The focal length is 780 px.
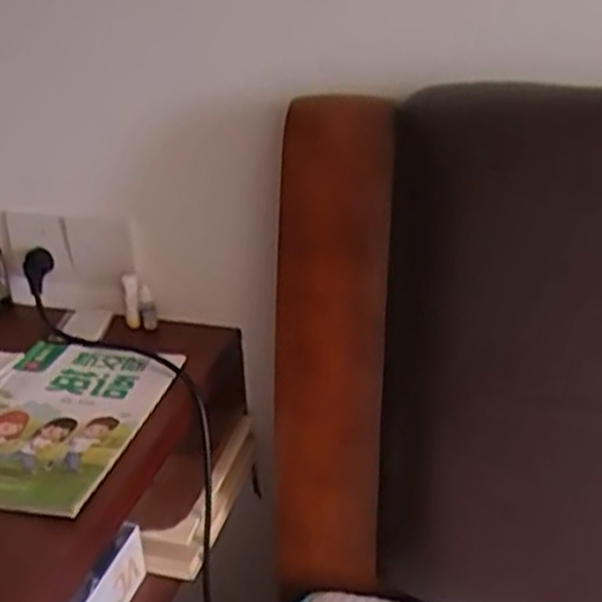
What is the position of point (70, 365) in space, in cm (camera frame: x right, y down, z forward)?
(-25.8, 7.2, 87.8)

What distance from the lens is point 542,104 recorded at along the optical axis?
0.710 meters

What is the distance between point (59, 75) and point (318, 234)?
15.85 inches

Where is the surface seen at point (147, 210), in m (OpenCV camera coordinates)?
(-0.182, -0.107, 0.924)

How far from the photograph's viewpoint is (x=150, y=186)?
91.1cm

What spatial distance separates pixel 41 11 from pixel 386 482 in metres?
0.671

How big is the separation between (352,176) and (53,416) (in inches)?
15.45

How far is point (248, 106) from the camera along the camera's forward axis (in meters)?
0.800

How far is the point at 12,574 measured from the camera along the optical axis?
2.105 feet

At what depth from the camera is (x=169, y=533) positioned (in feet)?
2.769

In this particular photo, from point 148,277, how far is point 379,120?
14.86 inches

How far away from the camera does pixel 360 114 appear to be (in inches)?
28.27

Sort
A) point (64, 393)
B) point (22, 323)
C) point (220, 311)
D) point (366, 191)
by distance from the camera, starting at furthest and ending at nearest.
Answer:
point (22, 323), point (220, 311), point (64, 393), point (366, 191)

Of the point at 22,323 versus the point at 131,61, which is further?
the point at 22,323

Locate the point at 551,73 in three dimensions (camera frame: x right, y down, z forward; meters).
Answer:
(0.217, -0.197, 0.662)

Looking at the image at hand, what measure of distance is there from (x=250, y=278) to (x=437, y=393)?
25.9cm

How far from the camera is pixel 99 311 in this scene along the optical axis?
3.277 feet

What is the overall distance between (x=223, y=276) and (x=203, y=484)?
0.236m

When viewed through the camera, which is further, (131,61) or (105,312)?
(105,312)

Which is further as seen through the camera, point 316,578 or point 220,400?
point 220,400

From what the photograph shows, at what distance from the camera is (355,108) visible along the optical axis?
72.2 cm

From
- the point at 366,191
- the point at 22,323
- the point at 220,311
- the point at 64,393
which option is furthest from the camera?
the point at 22,323

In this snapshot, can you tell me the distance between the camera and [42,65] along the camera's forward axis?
0.927 m
